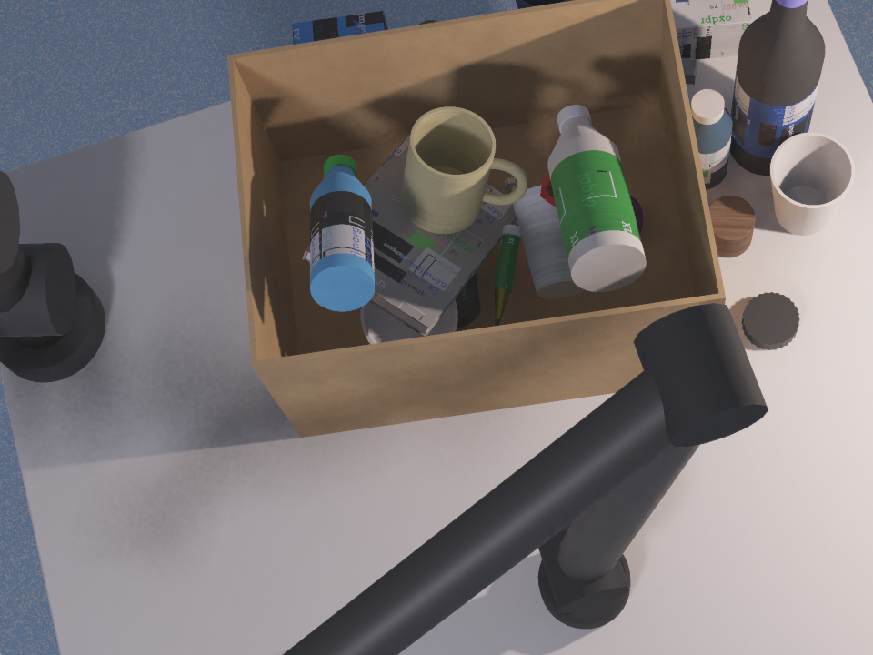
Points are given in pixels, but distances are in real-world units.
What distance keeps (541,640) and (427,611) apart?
1.489ft

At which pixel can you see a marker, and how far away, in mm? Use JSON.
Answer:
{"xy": [506, 268], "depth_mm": 1545}

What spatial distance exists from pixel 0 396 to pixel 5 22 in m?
0.621

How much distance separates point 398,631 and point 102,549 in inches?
22.82

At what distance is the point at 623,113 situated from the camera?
66.66 inches

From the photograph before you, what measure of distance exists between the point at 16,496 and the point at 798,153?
1.292 m

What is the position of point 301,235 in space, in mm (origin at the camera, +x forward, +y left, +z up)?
(1688, 136, 93)

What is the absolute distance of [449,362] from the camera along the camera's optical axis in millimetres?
1461

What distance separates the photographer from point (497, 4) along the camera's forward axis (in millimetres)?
2558

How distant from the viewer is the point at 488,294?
1.644 m

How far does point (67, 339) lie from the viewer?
1643 mm

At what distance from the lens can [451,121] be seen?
1.520m

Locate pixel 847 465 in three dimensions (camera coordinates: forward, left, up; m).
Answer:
(1.551, -0.381, -0.127)

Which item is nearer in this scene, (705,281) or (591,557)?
(591,557)

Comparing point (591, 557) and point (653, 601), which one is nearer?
point (591, 557)

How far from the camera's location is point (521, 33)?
60.25 inches

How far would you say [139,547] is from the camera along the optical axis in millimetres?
1601

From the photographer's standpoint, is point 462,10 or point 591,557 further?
point 462,10
